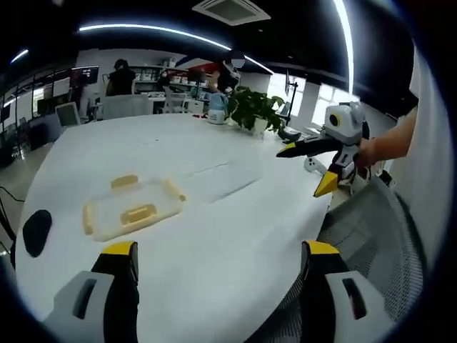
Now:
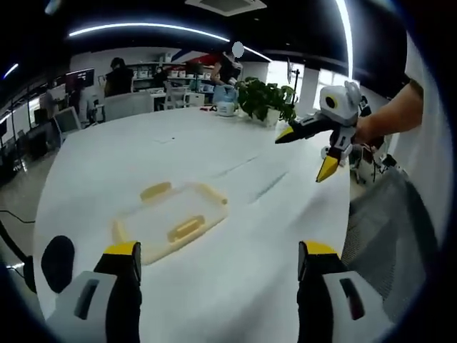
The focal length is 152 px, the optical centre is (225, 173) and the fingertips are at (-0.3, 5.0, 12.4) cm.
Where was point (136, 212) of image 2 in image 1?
[104, 198]
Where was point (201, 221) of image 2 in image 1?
[152, 210]
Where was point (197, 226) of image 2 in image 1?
[148, 214]
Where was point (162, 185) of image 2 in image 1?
[130, 177]
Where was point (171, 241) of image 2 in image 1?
[123, 224]
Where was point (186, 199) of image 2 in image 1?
[148, 192]
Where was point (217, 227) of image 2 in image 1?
[170, 219]
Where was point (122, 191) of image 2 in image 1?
[99, 180]
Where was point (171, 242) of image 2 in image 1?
[123, 224]
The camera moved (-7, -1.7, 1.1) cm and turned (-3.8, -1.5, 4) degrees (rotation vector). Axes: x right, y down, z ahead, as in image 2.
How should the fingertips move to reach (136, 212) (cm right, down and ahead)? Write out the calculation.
In image 1: (104, 198)
Lens distortion: too large to triangulate
Estimated depth ≈ 22.6 cm
Right of the camera ≈ -15.5 cm
Down from the camera ≈ 6.8 cm
Offset = (right, down, depth) − fingertips = (-15.5, 6.8, 22.6) − (-0.3, 5.0, 12.4) = (-15.2, 1.8, 10.2) cm
Between the fingers? no
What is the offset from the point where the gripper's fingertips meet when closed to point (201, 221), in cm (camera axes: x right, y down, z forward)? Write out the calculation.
In image 1: (152, 210)
Lens distortion: too large to triangulate
Estimated depth ≈ 20.7 cm
Right of the camera ≈ -3.4 cm
Down from the camera ≈ 6.8 cm
Offset = (right, down, depth) − fingertips = (-3.4, 6.8, 20.7) − (-0.3, 5.0, 12.4) = (-3.1, 1.8, 8.3) cm
Between the fingers? no
